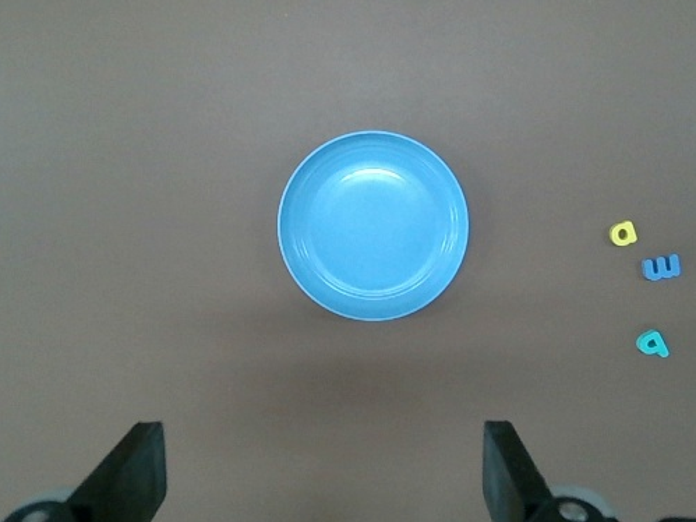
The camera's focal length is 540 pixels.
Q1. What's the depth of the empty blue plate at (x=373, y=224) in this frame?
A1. 57.8 cm

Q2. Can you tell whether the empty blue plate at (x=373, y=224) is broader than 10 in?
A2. no

